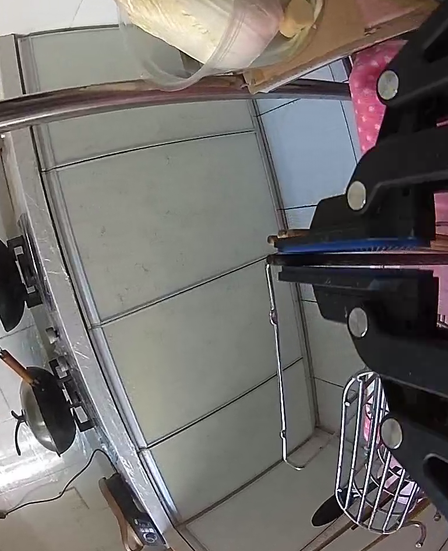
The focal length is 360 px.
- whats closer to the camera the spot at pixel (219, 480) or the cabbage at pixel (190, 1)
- the cabbage at pixel (190, 1)
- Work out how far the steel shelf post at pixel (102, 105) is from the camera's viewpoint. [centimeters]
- 36.0 cm
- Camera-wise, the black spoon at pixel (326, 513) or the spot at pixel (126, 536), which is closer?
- the black spoon at pixel (326, 513)
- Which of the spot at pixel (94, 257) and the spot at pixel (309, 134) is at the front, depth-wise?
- the spot at pixel (94, 257)
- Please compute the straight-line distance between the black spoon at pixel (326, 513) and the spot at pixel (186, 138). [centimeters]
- 91.8 cm
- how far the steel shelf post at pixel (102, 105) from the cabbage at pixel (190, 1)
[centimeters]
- 15.8 cm
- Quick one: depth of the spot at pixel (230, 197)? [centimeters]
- 103.9 cm
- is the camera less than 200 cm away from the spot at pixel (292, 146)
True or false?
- true
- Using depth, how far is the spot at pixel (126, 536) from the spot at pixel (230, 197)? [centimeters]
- 115.2 cm
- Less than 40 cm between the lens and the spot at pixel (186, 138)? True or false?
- false
